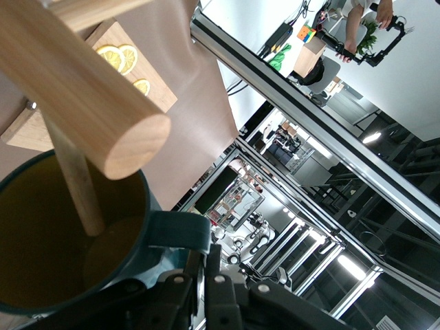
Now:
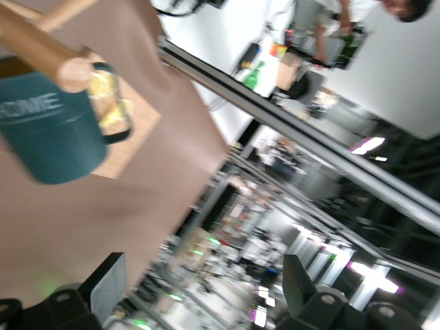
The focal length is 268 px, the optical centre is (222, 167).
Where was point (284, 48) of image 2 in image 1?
[313, 32]
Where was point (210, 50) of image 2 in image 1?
[242, 27]
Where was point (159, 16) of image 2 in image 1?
out of view
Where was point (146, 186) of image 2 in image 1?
[149, 171]
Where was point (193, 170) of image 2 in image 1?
[198, 154]
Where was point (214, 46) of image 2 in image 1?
[248, 23]
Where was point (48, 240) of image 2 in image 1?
hidden
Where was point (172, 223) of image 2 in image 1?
[172, 204]
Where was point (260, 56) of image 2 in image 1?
[289, 39]
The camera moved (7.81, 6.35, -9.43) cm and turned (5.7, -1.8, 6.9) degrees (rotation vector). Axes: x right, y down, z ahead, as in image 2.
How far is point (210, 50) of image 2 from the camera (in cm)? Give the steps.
Match in image 1: (242, 27)
Lens distortion: small
Corrected for the turn = (242, 27) rotated by (-5.7, 1.8, -6.9) degrees = (235, 57)
Parallax in x = 235 - 210 = 25 px
Pixels from centre = 235 - 222 = 13 px
Depth = (focal length × move right - pixels from centre × move ahead) / parallax = (268 × 7.81 - 13 × (-9.43)) / 25 = (2093.08 - (-122.59)) / 25 = 2215.67 / 25 = 88.6 cm
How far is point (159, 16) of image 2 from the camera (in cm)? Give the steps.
Match in image 1: out of view, so can't triangulate
Estimated depth ≈ 59.6 cm
